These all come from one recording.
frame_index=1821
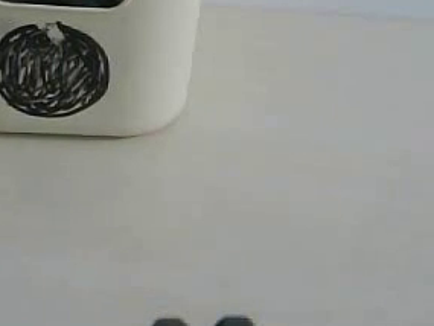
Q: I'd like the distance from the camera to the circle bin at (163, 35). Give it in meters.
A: roughly 0.446 m
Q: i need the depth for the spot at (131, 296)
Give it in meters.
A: roughly 0.370 m
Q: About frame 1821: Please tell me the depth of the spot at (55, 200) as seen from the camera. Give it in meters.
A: roughly 0.426 m
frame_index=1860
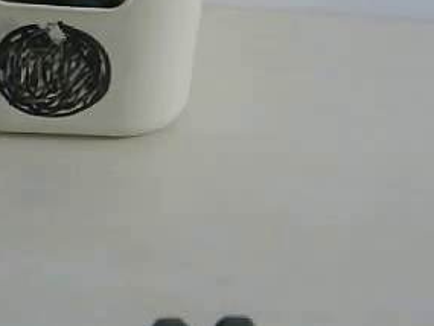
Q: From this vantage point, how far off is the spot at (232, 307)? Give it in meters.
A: roughly 0.369 m
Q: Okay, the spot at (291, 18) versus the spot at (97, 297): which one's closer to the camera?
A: the spot at (97, 297)
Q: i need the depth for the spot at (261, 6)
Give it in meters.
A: roughly 0.666 m
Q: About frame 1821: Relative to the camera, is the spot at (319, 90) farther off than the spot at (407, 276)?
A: yes
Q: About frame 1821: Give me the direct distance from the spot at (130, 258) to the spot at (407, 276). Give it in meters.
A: roughly 0.146 m
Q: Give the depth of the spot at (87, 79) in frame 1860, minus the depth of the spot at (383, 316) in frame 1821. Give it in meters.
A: 0.077 m
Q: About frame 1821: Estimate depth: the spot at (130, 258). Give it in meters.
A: roughly 0.392 m
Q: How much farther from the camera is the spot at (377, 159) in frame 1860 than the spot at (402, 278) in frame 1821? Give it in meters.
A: 0.091 m
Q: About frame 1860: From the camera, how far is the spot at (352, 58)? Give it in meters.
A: roughly 0.604 m
